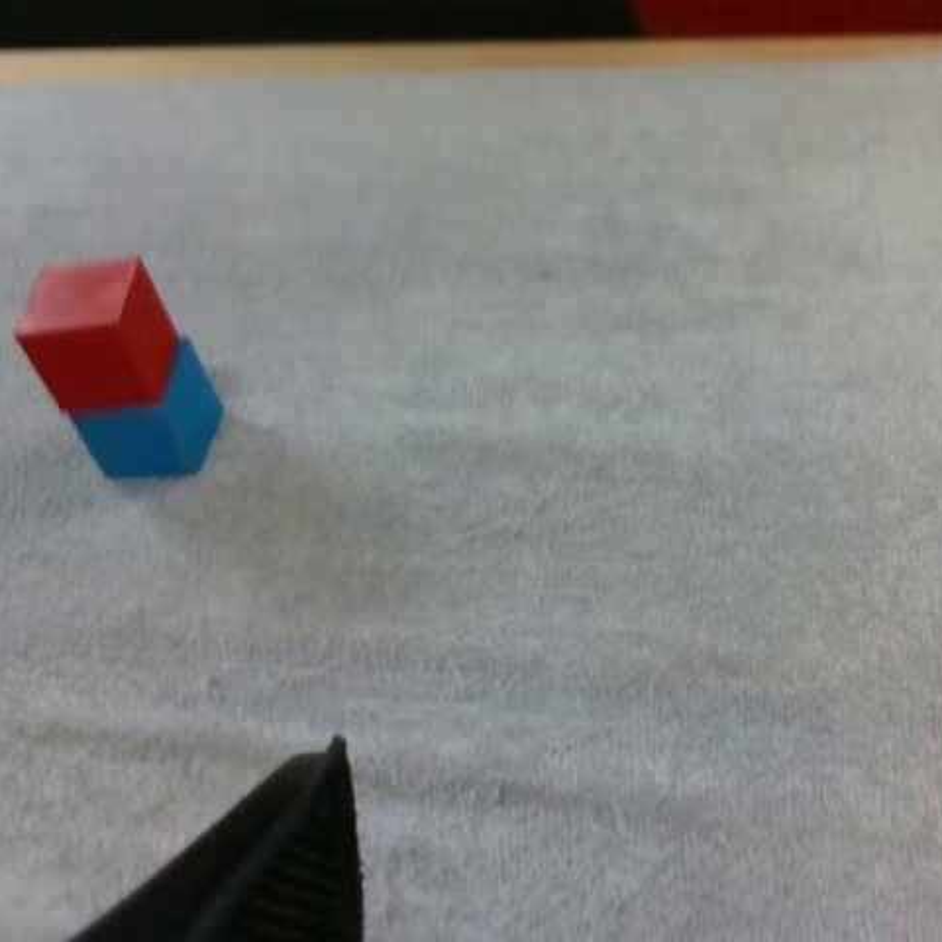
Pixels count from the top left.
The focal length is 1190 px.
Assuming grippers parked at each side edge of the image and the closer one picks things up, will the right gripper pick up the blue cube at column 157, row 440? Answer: no
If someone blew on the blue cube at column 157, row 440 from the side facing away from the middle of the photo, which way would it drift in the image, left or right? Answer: right
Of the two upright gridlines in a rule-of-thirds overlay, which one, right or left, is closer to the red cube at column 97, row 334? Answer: left
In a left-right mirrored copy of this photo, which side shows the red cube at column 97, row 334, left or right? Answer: right
